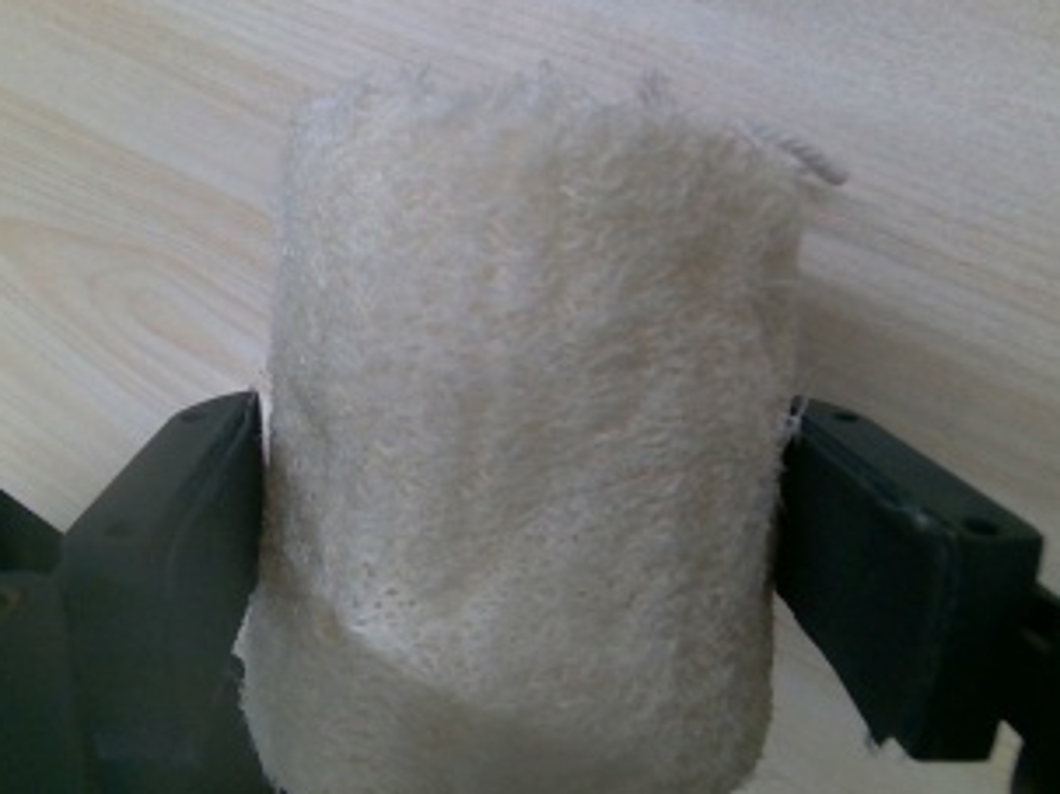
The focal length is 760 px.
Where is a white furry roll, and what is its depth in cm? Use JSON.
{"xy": [505, 645], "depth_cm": 6.7}
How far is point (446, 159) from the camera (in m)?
0.064
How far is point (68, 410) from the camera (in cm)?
20.4
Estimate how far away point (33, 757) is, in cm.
4.8
